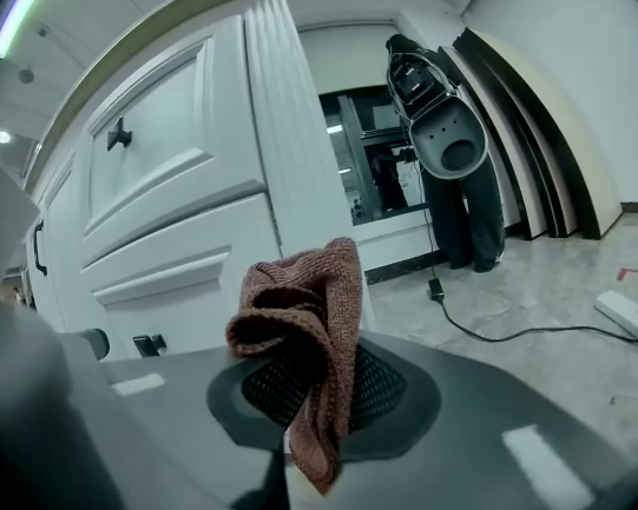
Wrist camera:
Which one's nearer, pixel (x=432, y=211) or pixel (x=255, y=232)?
Pixel (x=255, y=232)
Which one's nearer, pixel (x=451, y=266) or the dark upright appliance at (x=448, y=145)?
The dark upright appliance at (x=448, y=145)
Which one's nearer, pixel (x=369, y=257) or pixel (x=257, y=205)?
Pixel (x=257, y=205)
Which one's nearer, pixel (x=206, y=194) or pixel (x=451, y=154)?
Pixel (x=206, y=194)
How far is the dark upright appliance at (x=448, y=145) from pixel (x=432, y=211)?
~0.401 m
